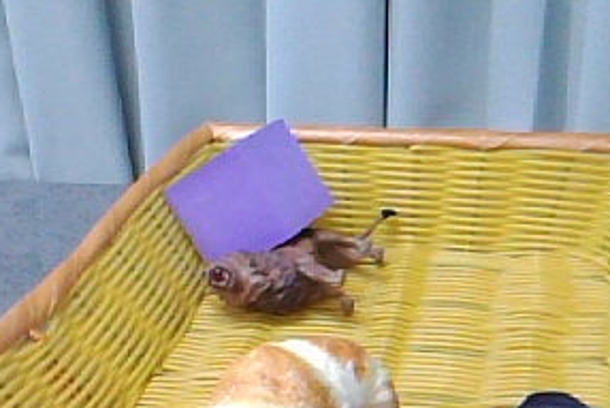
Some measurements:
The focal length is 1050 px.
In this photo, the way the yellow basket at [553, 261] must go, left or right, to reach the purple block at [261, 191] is left.
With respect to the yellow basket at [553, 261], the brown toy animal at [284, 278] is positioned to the left in the frame.
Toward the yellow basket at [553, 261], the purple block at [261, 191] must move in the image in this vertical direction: down.
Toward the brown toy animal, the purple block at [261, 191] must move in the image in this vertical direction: down.
